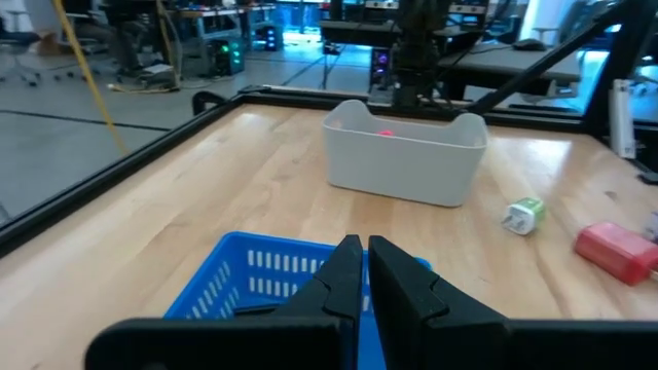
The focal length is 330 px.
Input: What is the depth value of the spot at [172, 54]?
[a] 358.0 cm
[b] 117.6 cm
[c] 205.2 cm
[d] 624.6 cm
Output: a
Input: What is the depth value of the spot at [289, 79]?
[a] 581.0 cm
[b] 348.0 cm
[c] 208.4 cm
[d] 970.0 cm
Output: b
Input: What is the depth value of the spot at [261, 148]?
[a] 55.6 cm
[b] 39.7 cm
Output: a
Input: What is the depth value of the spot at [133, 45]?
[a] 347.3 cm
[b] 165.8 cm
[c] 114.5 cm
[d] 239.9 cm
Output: a
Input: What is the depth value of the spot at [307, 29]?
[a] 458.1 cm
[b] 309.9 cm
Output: a
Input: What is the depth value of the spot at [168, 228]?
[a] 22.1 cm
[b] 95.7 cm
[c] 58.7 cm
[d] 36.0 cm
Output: d
